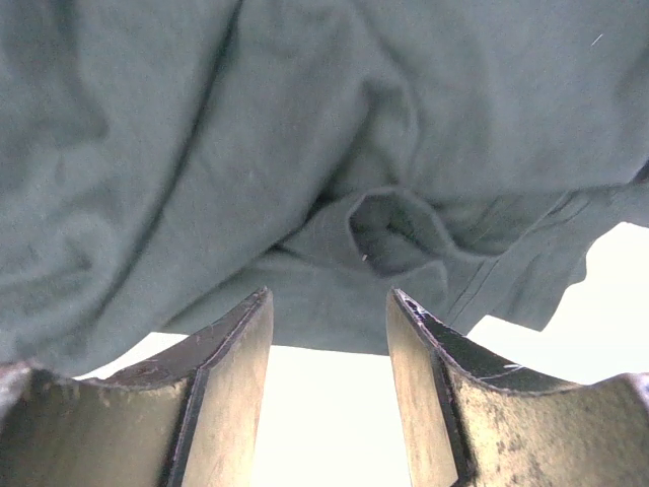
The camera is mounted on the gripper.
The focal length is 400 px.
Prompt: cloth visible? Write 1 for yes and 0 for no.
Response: 1

